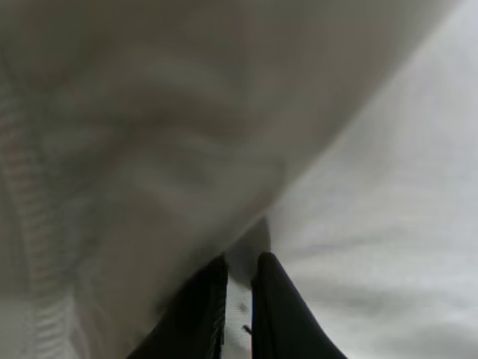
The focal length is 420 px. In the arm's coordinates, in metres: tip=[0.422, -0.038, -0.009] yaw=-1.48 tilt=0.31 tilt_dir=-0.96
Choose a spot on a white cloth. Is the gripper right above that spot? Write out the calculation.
White cloth: at (115, 52)
Where the gripper would land: (222, 263)
Gap right in the image: about -0.021 m
Gap up in the image: about 0.050 m
Image right, in the arm's axes = (cos(yaw), sin(yaw)) = (cos(-1.48), sin(-1.48)) = (0.091, -0.996)
Image up, in the arm's axes = (-sin(yaw), cos(yaw)) = (0.996, 0.091)
Move = gap right * image right + gap up * image up = -0.021 * (0.091, -0.996) + 0.050 * (0.996, 0.091) = (0.048, 0.025) m
Goal = tip + move = (0.422, -0.038) + (0.048, 0.025) = (0.470, -0.013) m
Distance to move = sqrt(0.048^2 + 0.025^2) = 0.054 m
Lined up (within 0.02 m)? 0.054 >= 0.02, so no
